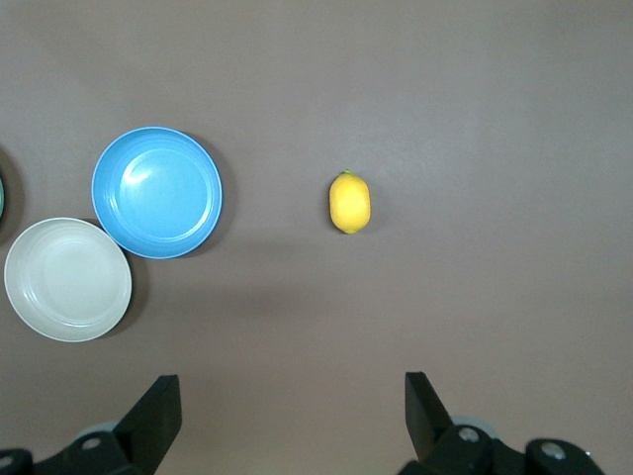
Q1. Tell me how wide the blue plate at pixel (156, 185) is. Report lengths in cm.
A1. 19.5 cm

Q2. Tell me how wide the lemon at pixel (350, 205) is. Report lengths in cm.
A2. 5.6 cm

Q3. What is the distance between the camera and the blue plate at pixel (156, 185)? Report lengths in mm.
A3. 582 mm

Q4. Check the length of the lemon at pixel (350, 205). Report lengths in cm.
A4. 8.8 cm

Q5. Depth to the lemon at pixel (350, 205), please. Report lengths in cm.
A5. 53.3 cm

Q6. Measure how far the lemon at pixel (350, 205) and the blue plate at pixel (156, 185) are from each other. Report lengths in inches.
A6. 11.7 in

